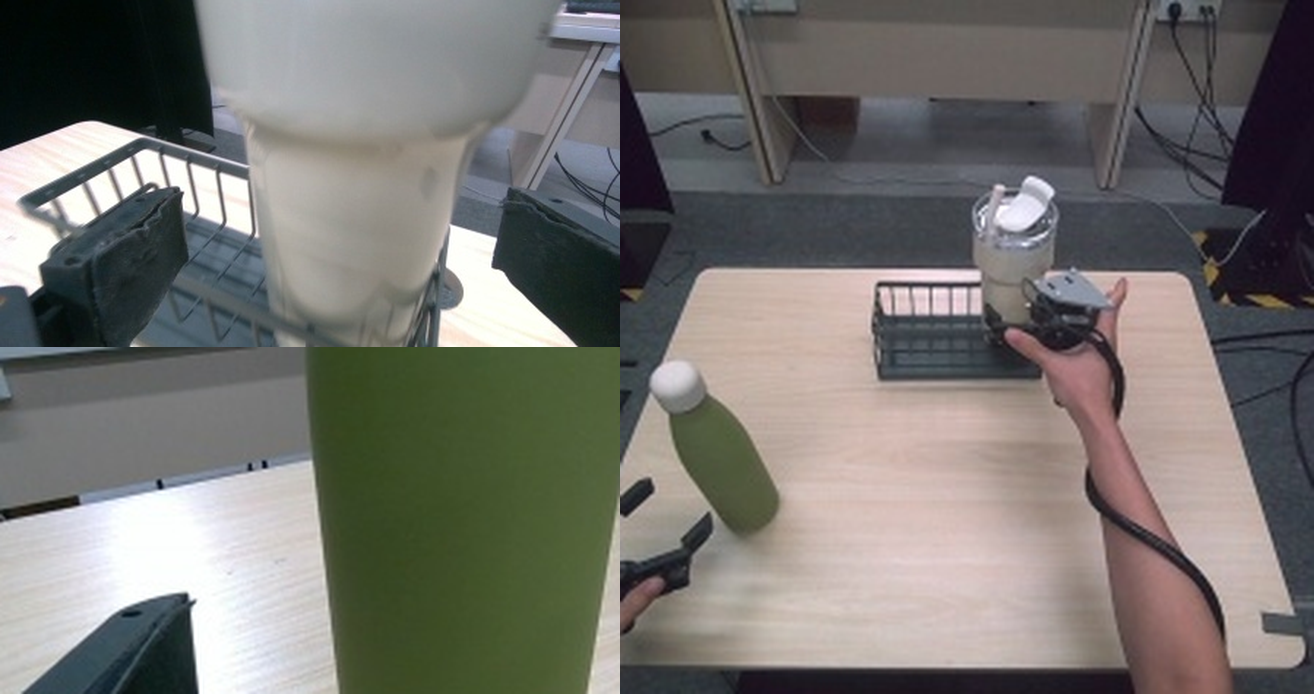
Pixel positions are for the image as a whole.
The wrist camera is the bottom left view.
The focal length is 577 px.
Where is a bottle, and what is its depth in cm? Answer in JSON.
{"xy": [467, 568], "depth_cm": 11.9}
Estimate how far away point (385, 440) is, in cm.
11.1
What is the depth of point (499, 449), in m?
0.107
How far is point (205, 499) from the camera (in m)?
0.506
